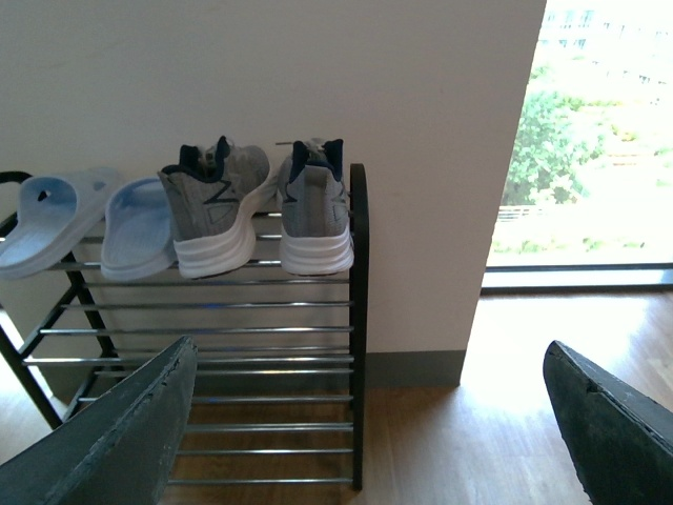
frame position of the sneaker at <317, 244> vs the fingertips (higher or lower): higher
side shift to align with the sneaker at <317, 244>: 1 inch left
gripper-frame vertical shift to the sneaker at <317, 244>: down: 5 inches
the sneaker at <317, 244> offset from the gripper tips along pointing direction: 12 inches
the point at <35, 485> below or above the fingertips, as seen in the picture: below
